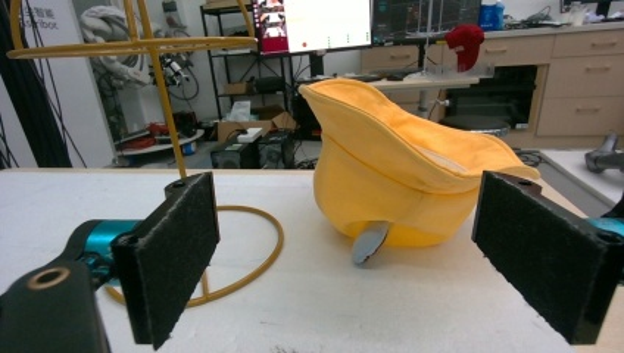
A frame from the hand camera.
Depth comparison of the spot at pixel <395, 72> and the spot at pixel <146, 333>: the farther is the spot at pixel <395, 72>.
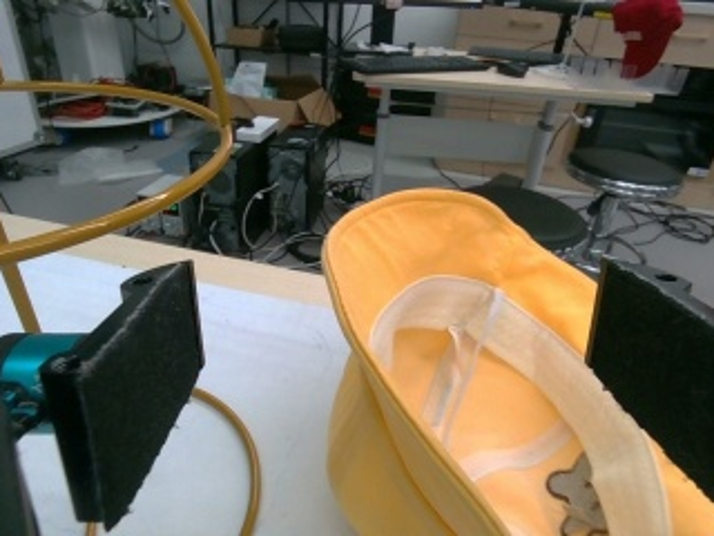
Depth comparison of the spot at pixel <199, 193> and the spot at pixel <297, 396>: the farther is the spot at pixel <199, 193>.
